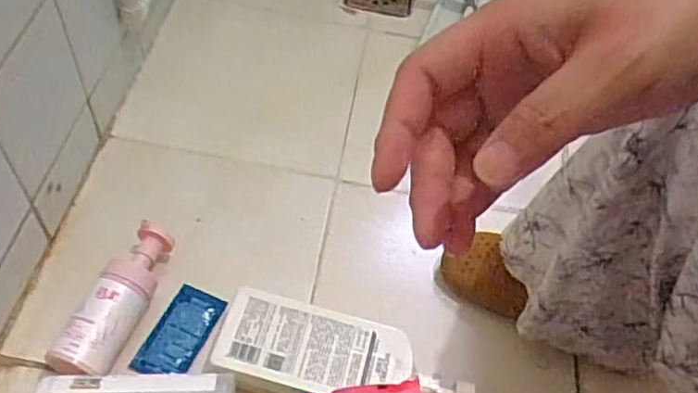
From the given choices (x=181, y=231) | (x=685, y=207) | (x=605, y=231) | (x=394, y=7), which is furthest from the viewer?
(x=394, y=7)

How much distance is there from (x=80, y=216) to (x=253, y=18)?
0.459 m

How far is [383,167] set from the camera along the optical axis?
0.235m

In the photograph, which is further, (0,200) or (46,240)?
(46,240)

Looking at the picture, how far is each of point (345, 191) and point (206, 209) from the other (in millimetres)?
179

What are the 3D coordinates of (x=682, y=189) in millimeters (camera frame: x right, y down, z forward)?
(241, -5, 461)

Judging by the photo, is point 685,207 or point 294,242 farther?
point 294,242

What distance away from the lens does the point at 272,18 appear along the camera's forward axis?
1.053 meters

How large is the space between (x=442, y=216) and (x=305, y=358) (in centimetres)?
42.4

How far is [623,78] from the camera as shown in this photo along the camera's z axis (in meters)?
0.207

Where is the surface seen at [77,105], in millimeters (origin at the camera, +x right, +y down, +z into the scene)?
(-321, -108, 758)

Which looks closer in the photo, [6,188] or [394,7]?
[6,188]

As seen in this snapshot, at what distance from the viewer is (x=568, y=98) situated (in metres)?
0.210

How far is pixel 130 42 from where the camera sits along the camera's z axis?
0.863m

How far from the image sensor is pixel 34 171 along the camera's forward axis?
2.190ft

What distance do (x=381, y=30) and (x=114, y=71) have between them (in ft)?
1.451

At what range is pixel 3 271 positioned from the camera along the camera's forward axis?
2.206 ft

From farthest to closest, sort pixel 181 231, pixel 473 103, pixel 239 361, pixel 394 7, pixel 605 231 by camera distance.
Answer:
pixel 394 7 → pixel 181 231 → pixel 239 361 → pixel 605 231 → pixel 473 103

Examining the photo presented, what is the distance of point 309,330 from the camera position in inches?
25.57

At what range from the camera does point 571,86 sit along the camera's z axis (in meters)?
0.210

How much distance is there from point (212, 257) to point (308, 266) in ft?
0.397

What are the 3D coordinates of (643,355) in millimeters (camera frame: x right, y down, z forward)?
(313, 169, 678)

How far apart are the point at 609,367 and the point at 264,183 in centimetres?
46.1
